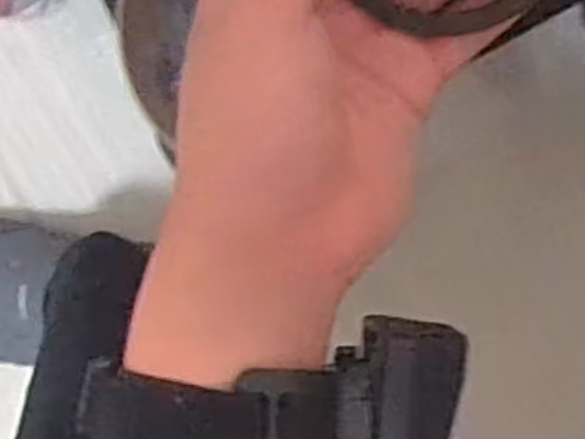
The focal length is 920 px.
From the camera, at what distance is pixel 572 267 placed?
0.766 metres

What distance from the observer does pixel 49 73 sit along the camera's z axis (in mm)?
806

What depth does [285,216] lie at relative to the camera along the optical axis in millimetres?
263

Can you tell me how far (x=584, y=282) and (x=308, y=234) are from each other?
552 millimetres

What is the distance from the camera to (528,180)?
0.771 m

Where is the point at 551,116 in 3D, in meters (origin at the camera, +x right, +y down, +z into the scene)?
(0.218, -0.087, 0.769)

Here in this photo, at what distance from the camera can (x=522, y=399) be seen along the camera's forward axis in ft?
2.427

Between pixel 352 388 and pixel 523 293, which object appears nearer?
pixel 352 388

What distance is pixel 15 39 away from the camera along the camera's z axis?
30.98 inches

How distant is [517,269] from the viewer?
0.766 meters

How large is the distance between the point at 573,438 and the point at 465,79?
0.298 metres

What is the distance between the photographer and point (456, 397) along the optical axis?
0.288m

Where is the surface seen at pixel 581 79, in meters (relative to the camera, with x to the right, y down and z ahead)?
(0.243, -0.119, 0.765)

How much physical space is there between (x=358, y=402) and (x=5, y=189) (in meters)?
0.604

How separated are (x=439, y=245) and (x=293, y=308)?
0.514 metres

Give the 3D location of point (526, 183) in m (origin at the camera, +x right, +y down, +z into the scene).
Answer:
(0.197, -0.032, 0.772)

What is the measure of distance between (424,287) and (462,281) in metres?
0.032

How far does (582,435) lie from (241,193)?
564 millimetres

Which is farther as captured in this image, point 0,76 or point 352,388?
point 0,76

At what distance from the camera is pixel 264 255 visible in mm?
263
